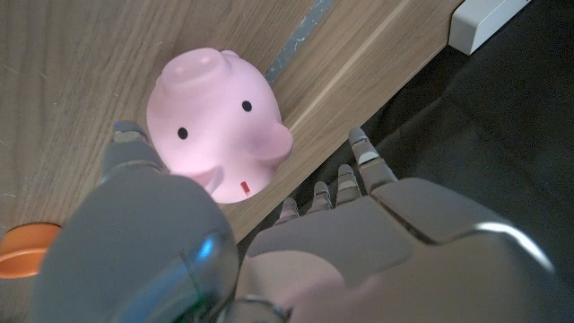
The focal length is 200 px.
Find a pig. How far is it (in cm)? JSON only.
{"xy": [213, 115], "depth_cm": 14.3}
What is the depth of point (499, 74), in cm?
31.2
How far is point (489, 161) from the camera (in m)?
0.30
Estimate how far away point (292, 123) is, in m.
0.33
